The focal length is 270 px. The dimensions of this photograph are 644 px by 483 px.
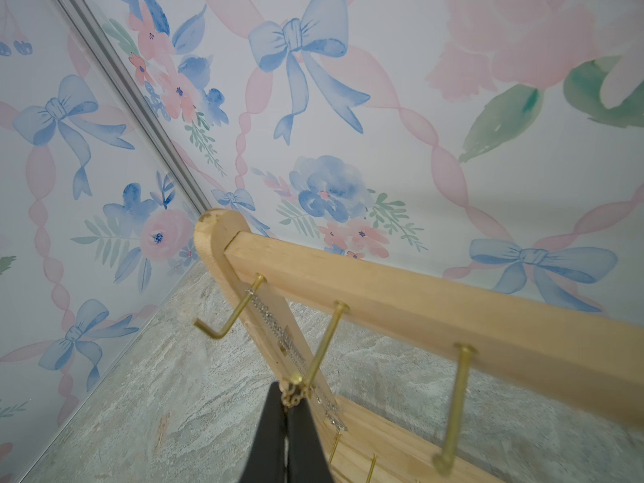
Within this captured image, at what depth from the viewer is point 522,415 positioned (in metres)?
0.36

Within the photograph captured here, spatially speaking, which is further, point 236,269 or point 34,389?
point 34,389

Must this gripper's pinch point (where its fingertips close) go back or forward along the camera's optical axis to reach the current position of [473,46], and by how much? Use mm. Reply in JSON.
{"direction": "forward", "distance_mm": 183}

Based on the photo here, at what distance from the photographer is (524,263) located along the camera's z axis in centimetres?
42.1

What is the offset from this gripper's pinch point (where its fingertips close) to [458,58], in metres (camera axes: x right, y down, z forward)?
(0.144, -0.221, 0.194)

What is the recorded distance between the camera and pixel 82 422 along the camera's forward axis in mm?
453

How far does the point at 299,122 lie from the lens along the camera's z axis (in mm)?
413

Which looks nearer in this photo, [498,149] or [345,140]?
[498,149]

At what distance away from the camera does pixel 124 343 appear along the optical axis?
1.963 feet

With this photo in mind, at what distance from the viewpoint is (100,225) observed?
0.51m

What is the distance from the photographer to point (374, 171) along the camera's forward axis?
1.371 ft

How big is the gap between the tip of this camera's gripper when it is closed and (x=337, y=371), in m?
0.37

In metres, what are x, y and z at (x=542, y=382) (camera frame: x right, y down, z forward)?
(0.060, 0.036, 0.083)

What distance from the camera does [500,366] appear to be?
0.287ft

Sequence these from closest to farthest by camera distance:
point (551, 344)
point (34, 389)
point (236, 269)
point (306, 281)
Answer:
1. point (551, 344)
2. point (306, 281)
3. point (236, 269)
4. point (34, 389)

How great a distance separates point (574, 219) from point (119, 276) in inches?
30.89

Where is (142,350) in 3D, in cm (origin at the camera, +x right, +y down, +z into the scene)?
(-38.0, 21.5, 52.7)

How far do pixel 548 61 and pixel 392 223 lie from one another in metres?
0.26

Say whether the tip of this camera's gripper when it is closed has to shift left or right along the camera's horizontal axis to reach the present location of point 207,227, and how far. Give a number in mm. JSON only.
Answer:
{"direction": "left", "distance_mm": 42}

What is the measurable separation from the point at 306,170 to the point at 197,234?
1.217 ft

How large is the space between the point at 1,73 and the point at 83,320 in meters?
0.43

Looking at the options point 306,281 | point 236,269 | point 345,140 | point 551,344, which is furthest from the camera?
point 345,140

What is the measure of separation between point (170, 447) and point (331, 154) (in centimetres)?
50.2

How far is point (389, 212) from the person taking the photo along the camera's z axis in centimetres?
46.2

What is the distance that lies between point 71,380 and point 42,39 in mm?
604

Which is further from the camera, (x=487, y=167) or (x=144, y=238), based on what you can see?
(x=144, y=238)

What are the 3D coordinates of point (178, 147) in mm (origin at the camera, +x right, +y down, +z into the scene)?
(-336, -203, 591)
